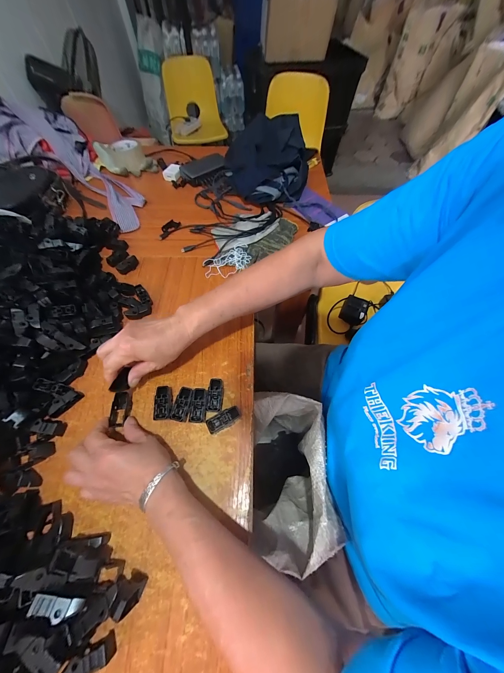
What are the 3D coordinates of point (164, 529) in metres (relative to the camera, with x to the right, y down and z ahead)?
(-0.094, 0.204, 0.254)

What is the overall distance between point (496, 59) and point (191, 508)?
9.737 feet

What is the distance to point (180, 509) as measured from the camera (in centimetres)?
26.0

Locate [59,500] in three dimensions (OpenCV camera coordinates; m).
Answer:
(-0.255, 0.216, 0.314)

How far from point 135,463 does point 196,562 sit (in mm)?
120

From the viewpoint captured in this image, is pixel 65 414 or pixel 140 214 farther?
pixel 140 214

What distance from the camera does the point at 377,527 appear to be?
0.738 feet

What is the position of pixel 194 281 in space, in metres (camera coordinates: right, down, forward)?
(-0.121, -0.114, 0.493)

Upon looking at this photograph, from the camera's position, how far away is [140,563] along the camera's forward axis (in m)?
0.286

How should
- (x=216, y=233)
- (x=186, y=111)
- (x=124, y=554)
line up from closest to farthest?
(x=124, y=554) → (x=216, y=233) → (x=186, y=111)

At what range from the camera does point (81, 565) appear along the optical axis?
25.6cm

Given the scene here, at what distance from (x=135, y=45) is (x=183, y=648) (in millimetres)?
2882

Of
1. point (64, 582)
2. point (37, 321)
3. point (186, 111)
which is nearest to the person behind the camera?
point (64, 582)

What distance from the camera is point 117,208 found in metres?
0.599

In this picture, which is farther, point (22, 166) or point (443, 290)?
point (22, 166)

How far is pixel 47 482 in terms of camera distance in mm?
324

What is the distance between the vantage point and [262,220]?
1.804 feet

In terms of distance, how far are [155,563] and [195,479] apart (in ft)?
0.310

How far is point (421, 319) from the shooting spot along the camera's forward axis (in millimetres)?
229

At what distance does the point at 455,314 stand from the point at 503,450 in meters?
0.106

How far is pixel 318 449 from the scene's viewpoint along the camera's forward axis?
1.235ft

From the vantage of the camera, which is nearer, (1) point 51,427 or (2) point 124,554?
(2) point 124,554

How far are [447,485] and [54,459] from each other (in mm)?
460
